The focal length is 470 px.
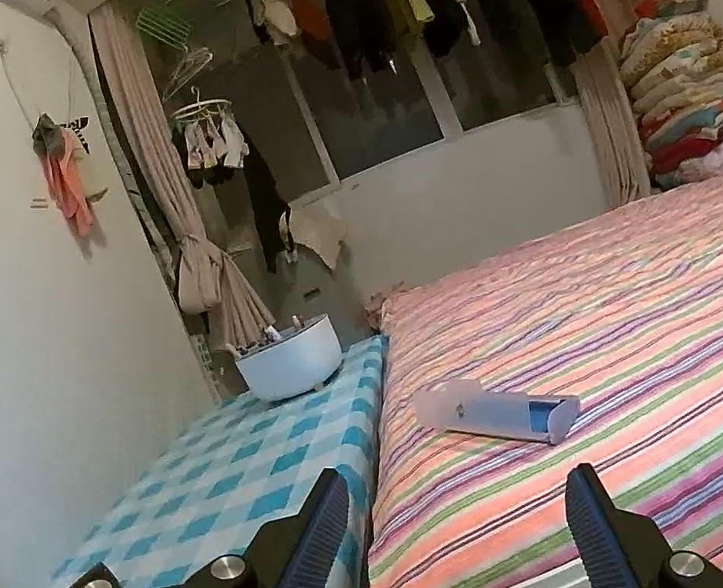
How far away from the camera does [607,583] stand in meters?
0.070

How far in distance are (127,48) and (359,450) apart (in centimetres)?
221.1

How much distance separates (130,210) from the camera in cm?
172.5

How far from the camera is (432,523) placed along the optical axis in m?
0.330

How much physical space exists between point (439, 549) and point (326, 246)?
208.0cm

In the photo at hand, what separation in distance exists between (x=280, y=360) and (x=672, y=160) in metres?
2.435

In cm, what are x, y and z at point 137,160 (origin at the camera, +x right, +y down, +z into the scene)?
(-98.3, -58.8, 182.0)

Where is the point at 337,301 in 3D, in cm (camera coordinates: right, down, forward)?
(-11.8, 3.6, 233.1)

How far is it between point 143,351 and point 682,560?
1.641m

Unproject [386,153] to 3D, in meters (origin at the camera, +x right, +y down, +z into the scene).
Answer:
(0.131, -0.868, 2.830)

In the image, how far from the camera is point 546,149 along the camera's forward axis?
2737mm

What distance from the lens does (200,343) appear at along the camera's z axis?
1.912m

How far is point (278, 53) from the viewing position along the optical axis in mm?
2762

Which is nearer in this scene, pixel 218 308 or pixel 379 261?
pixel 218 308

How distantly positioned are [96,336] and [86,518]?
556mm

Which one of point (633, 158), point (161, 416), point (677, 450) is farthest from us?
point (633, 158)

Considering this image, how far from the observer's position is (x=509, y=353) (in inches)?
23.66

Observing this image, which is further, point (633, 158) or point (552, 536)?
point (633, 158)

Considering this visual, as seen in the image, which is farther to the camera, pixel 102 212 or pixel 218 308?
pixel 218 308

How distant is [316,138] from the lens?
9.255 feet

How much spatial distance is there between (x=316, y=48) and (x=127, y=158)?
1.171 meters

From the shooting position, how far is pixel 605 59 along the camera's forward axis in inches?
92.22

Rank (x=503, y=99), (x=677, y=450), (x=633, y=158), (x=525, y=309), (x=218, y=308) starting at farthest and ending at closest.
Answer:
1. (x=503, y=99)
2. (x=633, y=158)
3. (x=218, y=308)
4. (x=525, y=309)
5. (x=677, y=450)
